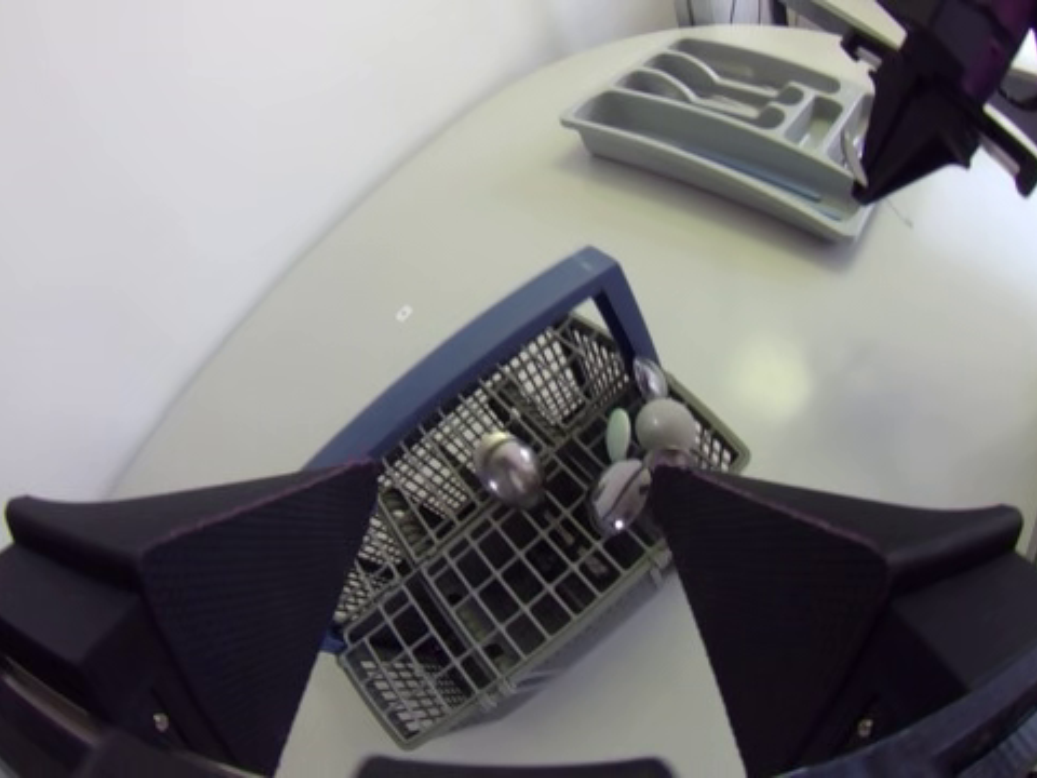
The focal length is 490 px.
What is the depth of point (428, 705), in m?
0.194
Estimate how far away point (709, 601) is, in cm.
8.1
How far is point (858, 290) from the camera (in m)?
0.344
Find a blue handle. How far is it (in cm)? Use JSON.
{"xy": [584, 277], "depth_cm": 17.2}
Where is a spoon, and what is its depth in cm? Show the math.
Pixel: (506, 465)
Edges: (480, 440), (539, 499)
Span in the image = √((539 - 480)² + (499 - 440)²) = 83 px
Physical span ≈ 3.9 cm
Distance from the camera = focal length · physical span / span in the image = 490 · 3.9 / 83 = 23.0 cm
